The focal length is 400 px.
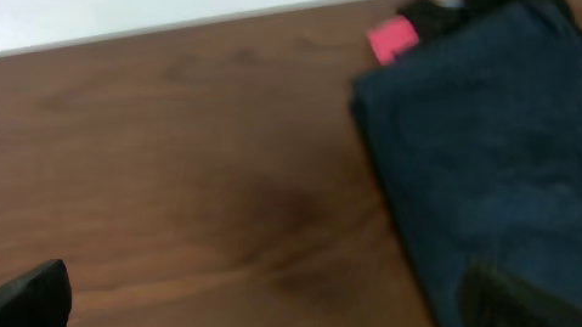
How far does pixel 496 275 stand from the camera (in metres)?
0.086

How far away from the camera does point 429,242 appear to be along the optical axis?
1.022 ft

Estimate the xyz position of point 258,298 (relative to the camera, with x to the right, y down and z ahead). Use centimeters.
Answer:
(-2.7, 10.7, 31.6)

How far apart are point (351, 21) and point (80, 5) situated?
33.4 centimetres

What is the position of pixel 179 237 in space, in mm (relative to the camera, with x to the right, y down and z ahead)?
(-98, 65, 340)

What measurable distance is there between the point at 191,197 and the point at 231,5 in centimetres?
26.8

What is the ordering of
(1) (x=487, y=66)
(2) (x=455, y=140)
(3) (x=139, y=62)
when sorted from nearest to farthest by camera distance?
1. (2) (x=455, y=140)
2. (1) (x=487, y=66)
3. (3) (x=139, y=62)

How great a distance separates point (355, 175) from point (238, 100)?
0.497ft

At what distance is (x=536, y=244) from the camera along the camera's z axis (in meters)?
0.308

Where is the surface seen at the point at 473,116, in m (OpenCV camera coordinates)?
(0.160, -0.042, 0.358)

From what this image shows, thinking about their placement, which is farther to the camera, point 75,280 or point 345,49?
point 345,49

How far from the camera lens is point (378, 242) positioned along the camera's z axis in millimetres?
347

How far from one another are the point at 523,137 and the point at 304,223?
0.200 m

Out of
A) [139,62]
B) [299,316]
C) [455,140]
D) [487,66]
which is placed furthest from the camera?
[139,62]

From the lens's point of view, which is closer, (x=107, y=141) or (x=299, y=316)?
(x=299, y=316)

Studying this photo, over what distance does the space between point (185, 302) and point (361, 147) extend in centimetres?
21.9

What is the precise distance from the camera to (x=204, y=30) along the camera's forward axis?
1.620ft

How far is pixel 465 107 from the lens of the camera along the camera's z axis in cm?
36.1

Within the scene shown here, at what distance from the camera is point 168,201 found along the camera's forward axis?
35.9cm

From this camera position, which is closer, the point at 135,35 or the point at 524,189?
the point at 524,189

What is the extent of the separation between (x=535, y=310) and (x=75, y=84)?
1.576ft

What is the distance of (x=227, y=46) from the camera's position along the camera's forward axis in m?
0.479

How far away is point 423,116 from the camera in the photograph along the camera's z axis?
1.178 ft
